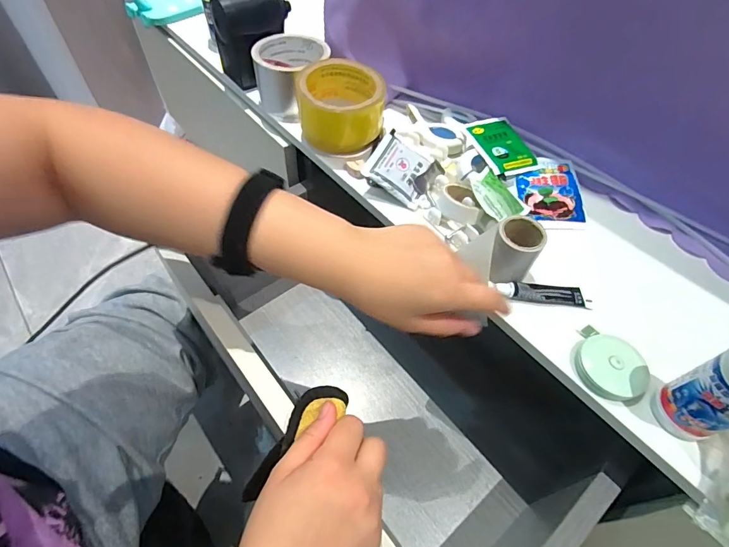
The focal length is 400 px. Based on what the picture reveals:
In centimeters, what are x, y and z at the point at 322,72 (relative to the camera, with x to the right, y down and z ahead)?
(-4.7, -22.4, 45.1)

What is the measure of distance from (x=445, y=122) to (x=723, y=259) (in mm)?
317

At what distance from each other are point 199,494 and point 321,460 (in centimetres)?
54.8

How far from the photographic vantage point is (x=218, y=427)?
750mm

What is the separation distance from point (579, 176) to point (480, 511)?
0.383m

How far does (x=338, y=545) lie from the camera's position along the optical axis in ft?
0.731

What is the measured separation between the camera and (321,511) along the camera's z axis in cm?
22.4

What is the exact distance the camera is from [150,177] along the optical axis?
26.1cm

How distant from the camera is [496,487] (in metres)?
0.451

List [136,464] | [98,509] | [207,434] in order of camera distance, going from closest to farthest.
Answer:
[98,509]
[136,464]
[207,434]

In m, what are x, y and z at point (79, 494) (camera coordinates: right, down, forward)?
(-0.261, 0.203, 0.370)

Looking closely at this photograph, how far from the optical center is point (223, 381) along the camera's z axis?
77.6cm

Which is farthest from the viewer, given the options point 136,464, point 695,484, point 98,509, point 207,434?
point 207,434

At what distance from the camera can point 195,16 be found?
24.83 inches

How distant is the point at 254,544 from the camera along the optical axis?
21.9 cm

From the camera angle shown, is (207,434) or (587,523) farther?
(207,434)

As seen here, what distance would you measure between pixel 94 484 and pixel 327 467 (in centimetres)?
29.9

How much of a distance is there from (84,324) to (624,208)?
2.040 feet

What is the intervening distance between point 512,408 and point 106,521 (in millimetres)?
438

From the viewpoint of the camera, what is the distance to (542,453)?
1.498 ft

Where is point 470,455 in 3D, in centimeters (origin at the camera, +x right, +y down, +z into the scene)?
(12.3, 21.2, 46.9)

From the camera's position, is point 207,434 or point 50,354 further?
point 207,434

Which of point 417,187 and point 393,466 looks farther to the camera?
point 393,466
